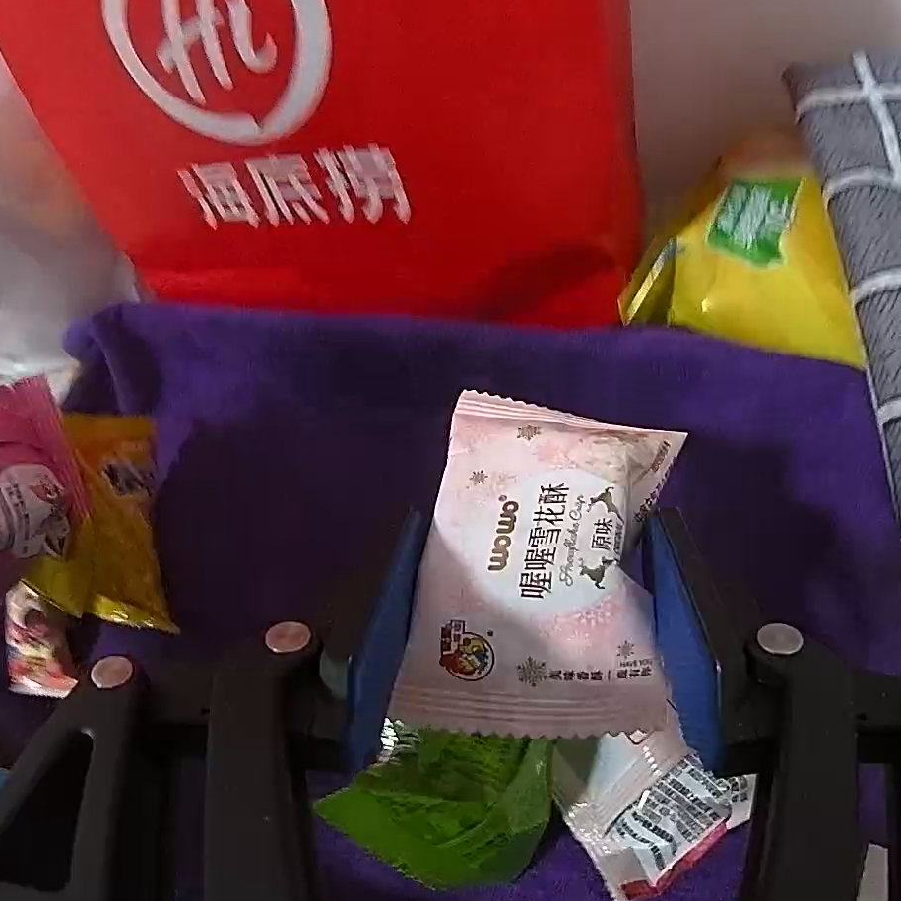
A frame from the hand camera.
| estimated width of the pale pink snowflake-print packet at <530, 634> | 4 cm |
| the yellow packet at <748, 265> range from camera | 20 cm |
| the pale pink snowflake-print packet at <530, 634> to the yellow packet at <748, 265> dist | 15 cm |
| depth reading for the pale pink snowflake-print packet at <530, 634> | 10 cm |
